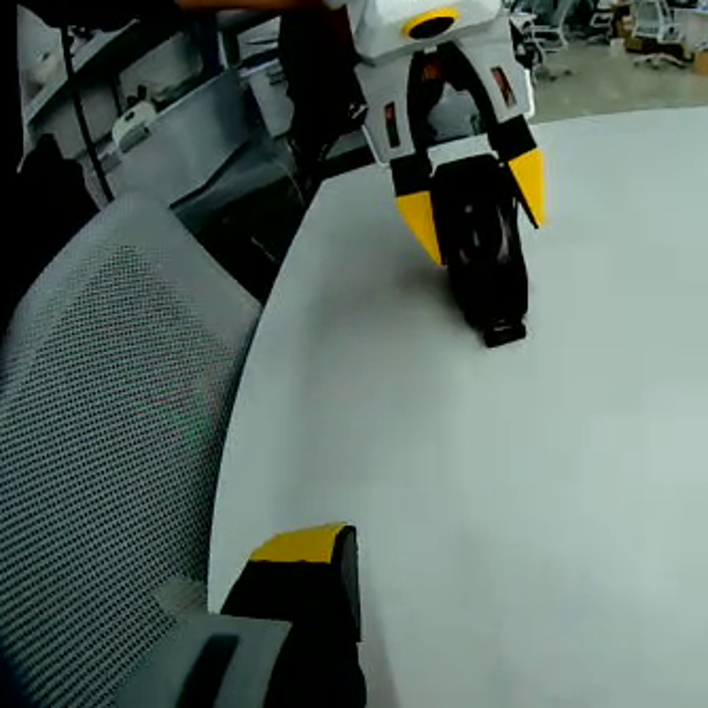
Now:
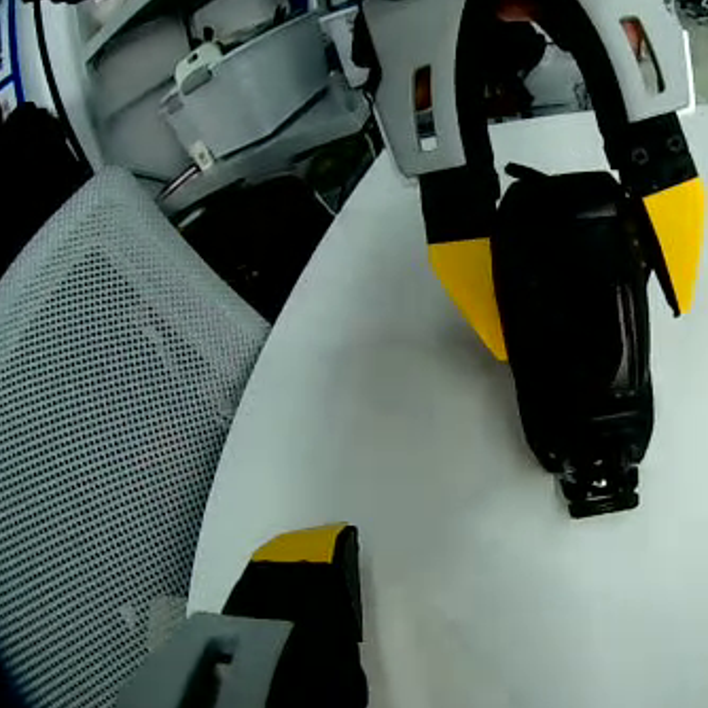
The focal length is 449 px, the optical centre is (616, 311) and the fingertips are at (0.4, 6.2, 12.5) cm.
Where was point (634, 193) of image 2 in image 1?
[504, 161]
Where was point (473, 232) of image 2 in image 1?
[420, 188]
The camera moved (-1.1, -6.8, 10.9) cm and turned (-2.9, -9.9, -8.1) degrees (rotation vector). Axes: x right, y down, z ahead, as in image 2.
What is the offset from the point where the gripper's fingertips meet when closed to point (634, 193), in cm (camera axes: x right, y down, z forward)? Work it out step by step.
Match in image 1: (504, 161)
Lens distortion: too large to triangulate
Depth: about 13.4 cm
Right of the camera = (x - centre x) * depth / focal length = (634 - 616) * 13.4 / 449 = 0.5 cm
Down from the camera = (y - centre y) * depth / focal length = (193 - 311) * 13.4 / 449 = -3.5 cm
From the fingertips = (right, down, depth) - fingertips = (0.5, -3.5, 13.4) - (0.4, 6.2, 12.5) = (0.1, -9.7, 0.9) cm
Is that point where the fingertips would close? no
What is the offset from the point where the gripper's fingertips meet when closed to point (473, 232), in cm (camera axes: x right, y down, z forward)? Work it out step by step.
Match in image 1: (420, 188)
Lens distortion: too large to triangulate
Depth: about 13.1 cm
Right of the camera: about -4.3 cm
Down from the camera: about -2.4 cm
From the fingertips = (right, down, depth) - fingertips = (-4.3, -2.4, 13.1) - (0.4, 6.2, 12.5) = (-4.7, -8.6, 0.6) cm
Is that point where the fingertips would close? no
